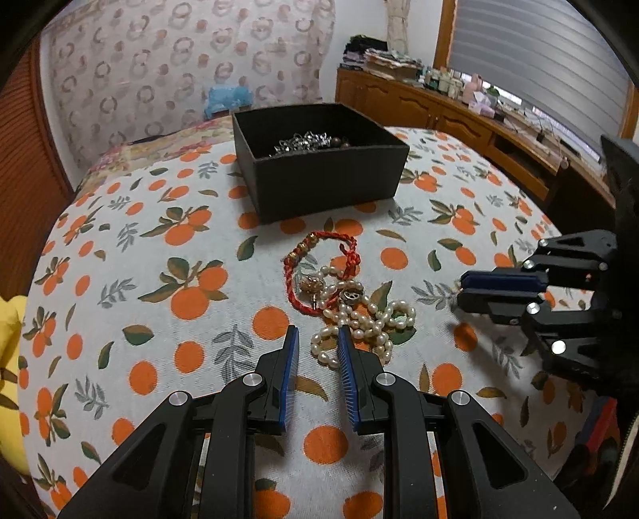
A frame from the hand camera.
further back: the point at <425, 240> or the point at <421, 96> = The point at <421, 96>.
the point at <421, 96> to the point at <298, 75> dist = 1058 millimeters.
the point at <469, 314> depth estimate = 150 millimeters.
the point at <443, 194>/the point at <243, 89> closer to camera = The point at <443, 194>.
